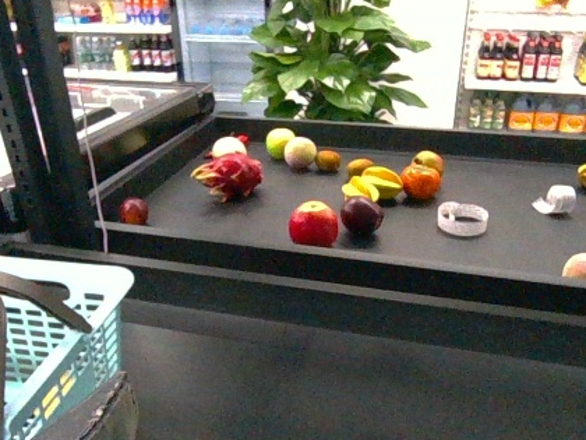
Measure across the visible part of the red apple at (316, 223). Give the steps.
Physical size ≈ 9.2 cm
Edge pixels: (289, 223), (338, 223)
Size in the image = 338 - 289 = 49 px
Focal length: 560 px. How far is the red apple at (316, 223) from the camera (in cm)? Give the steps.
Distance = focal length · physical size / size in the image = 560 · 9.2 / 49 = 105.1 cm
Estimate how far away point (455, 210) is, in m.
1.146
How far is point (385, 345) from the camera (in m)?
0.803
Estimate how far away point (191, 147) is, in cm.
146.3
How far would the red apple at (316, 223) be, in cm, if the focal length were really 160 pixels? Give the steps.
Distance = focal length · physical size / size in the image = 160 · 9.2 / 49 = 30.0 cm
